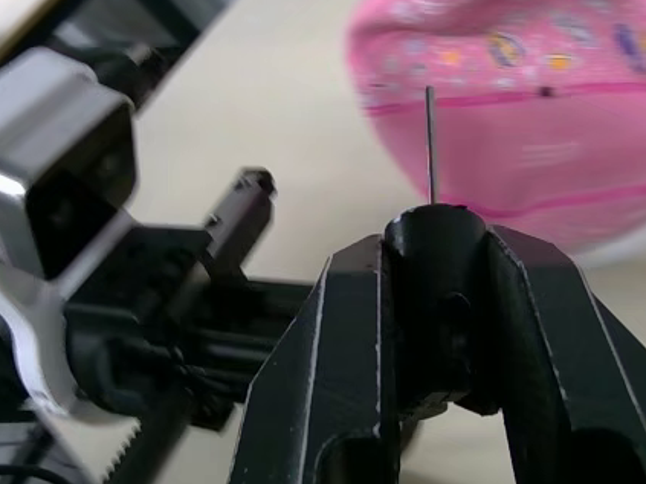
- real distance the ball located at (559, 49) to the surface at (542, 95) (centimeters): 2.5
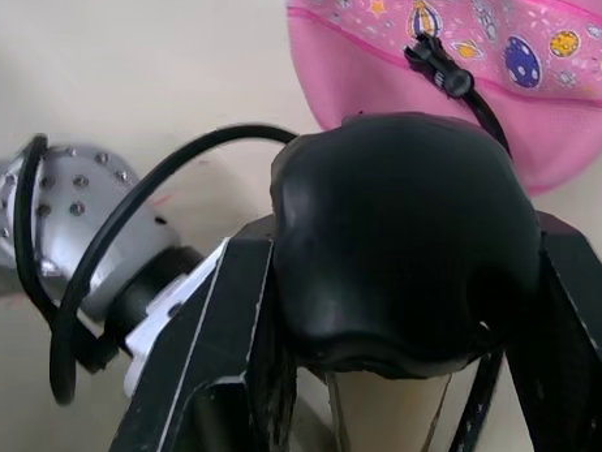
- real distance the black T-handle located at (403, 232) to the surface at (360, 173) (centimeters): 1.0
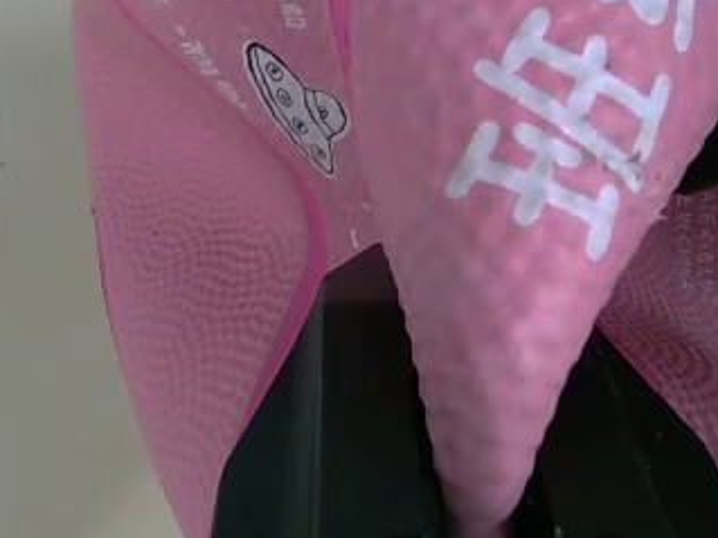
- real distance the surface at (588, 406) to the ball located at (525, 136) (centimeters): 2.0
